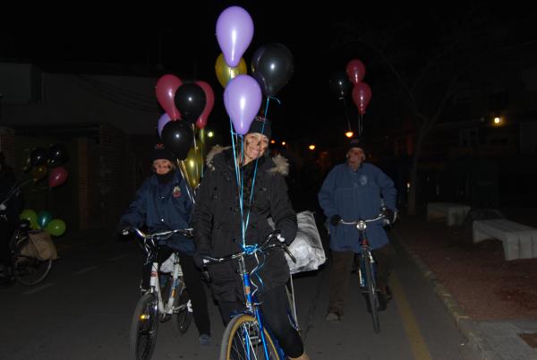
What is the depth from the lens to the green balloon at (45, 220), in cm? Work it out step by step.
Opposite edges: (44, 210), (44, 227)
Physical span across the line of sight: about 31.4 cm
Span in pixels = 227 - 210 = 17 px
Focal length: about 510 px
Distance = focal length * physical span / span in pixels = 510 * 31.4 / 17 = 942.0 cm
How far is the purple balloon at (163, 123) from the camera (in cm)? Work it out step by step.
Opposite edges: (169, 116), (157, 133)
Physical span across the line of sight: about 26.2 cm
Span in pixels = sqrt((169 - 157)^2 + (133 - 116)^2) = 21 px
Distance = focal length * physical span / span in pixels = 510 * 26.2 / 21 = 636.3 cm
